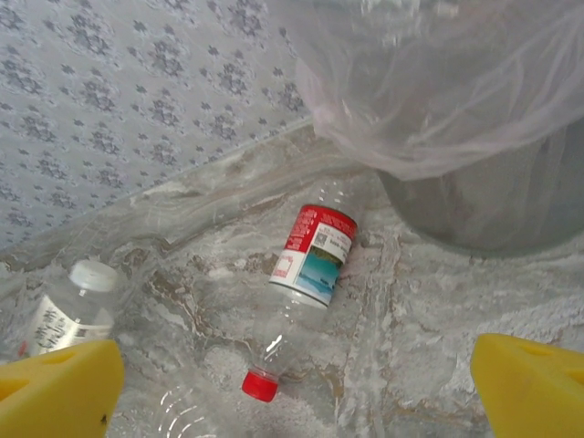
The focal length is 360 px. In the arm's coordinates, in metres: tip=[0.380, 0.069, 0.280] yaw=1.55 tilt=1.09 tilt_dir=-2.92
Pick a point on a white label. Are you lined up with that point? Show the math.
White label: at (53, 330)
Going straight down, the gripper lands at: (430, 424)
Gap right in the image: about -0.300 m
Gap up in the image: about 0.079 m
Image right, in the arm's axes = (cos(yaw), sin(yaw)) = (cos(1.55), sin(1.55)) = (0.021, 1.000)
Image up, in the arm's axes = (-sin(yaw), cos(yaw)) = (-1.000, 0.021)
Move = gap right * image right + gap up * image up = -0.300 * (0.021, 1.000) + 0.079 * (-1.000, 0.021) = (-0.085, -0.298) m
Target = tip + move = (0.380, 0.069) + (-0.085, -0.298) = (0.295, -0.229) m
Distance to move = sqrt((-0.085)^2 + (-0.298)^2) = 0.310 m
Lined up (within 0.02 m)? 0.310 >= 0.02, so no
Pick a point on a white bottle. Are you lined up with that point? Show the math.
White bottle: at (74, 315)
Going straight down, the gripper lands at: (430, 424)
Gap right in the image: about -0.281 m
Gap up in the image: about 0.092 m
Image right, in the arm's axes = (cos(yaw), sin(yaw)) = (cos(1.55), sin(1.55)) = (0.021, 1.000)
Image up, in the arm's axes = (-sin(yaw), cos(yaw)) = (-1.000, 0.021)
Move = gap right * image right + gap up * image up = -0.281 * (0.021, 1.000) + 0.092 * (-1.000, 0.021) = (-0.098, -0.279) m
Target = tip + move = (0.380, 0.069) + (-0.098, -0.279) = (0.282, -0.210) m
Distance to move = sqrt((-0.098)^2 + (-0.279)^2) = 0.296 m
Lined up (within 0.02 m)? 0.296 >= 0.02, so no
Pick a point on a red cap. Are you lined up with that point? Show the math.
Red cap: at (258, 387)
Going straight down, the gripper lands at: (430, 424)
Gap right in the image: about -0.137 m
Gap up in the image: about 0.033 m
Image right, in the arm's axes = (cos(yaw), sin(yaw)) = (cos(1.55), sin(1.55)) = (0.021, 1.000)
Image up, in the arm's axes = (-sin(yaw), cos(yaw)) = (-1.000, 0.021)
Move = gap right * image right + gap up * image up = -0.137 * (0.021, 1.000) + 0.033 * (-1.000, 0.021) = (-0.036, -0.136) m
Target = tip + move = (0.380, 0.069) + (-0.036, -0.136) = (0.344, -0.067) m
Distance to move = sqrt((-0.036)^2 + (-0.136)^2) = 0.141 m
Lined up (within 0.02 m)? 0.141 >= 0.02, so no
